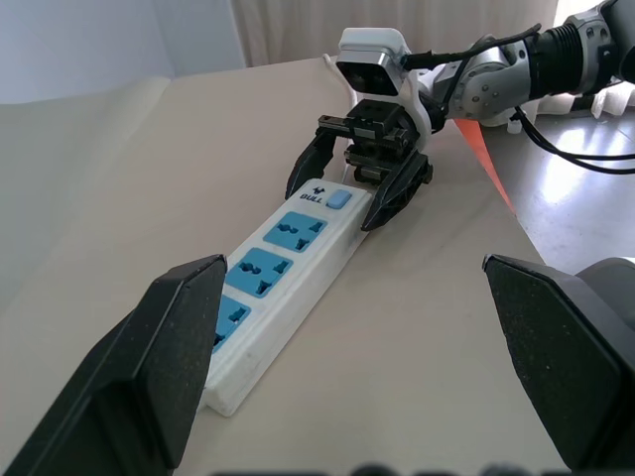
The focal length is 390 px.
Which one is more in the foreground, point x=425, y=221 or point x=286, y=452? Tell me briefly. Looks like point x=286, y=452.
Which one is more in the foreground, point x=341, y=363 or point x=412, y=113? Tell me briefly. Looks like point x=341, y=363.
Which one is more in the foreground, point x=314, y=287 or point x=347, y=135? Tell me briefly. Looks like point x=314, y=287.
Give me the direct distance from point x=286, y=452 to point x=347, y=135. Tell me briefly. Looks like 9.4 inches.
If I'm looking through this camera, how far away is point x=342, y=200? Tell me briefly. 11.4 inches or so.
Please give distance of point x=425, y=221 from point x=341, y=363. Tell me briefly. Looks like 5.6 inches.
